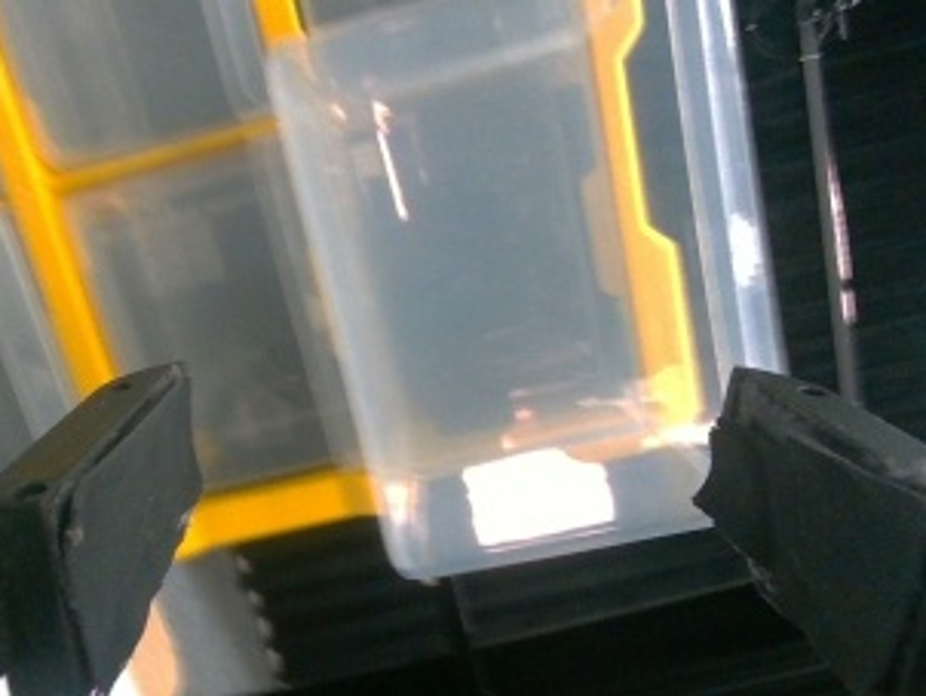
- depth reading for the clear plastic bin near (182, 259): 22 cm
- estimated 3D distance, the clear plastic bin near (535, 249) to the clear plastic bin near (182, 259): 12 cm
